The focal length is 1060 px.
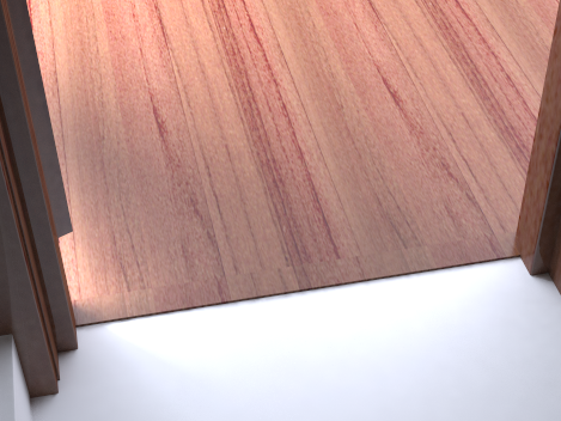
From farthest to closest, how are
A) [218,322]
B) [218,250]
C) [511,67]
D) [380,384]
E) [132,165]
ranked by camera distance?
[511,67] > [132,165] > [218,250] > [218,322] > [380,384]

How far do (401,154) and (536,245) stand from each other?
0.35 metres

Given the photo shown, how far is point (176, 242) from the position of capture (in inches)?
65.9

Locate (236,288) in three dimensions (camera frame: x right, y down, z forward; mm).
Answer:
(-66, 118, 1592)

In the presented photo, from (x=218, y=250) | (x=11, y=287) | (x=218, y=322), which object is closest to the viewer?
(x=11, y=287)

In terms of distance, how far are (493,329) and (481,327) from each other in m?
0.02

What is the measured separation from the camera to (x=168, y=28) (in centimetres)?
216

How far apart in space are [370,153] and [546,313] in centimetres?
45

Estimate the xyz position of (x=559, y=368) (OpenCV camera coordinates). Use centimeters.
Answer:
(39, 22, 147)

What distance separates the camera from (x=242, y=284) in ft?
5.25

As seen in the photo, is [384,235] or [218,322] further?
[384,235]

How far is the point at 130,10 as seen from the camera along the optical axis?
2217 mm

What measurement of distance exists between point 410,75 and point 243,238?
0.55 m

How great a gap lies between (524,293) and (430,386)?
0.79 feet

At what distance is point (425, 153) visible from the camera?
184 cm

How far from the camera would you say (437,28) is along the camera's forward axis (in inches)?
84.7

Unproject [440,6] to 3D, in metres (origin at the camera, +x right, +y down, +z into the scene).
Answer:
(0.33, -0.42, 2.22)

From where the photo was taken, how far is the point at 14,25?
128 cm

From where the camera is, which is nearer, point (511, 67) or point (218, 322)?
point (218, 322)

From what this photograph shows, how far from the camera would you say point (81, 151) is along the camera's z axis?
1857 mm

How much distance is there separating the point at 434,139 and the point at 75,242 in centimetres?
65

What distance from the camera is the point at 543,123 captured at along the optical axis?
1487 millimetres

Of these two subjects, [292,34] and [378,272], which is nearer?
[378,272]
